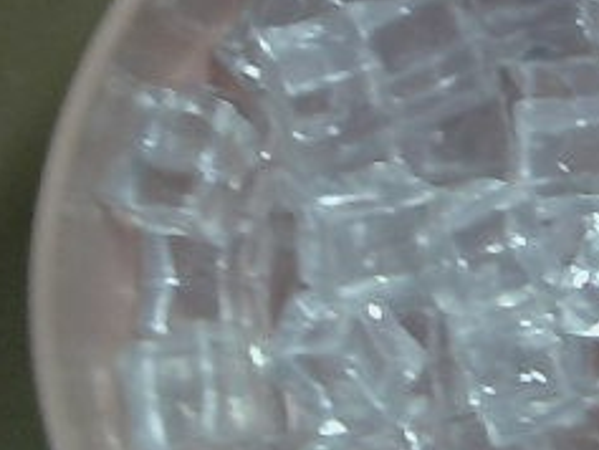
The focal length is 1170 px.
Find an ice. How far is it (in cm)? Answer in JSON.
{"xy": [198, 395], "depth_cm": 22.2}
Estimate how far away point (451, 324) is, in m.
0.238
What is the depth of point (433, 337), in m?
0.239
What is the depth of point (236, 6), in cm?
23.7
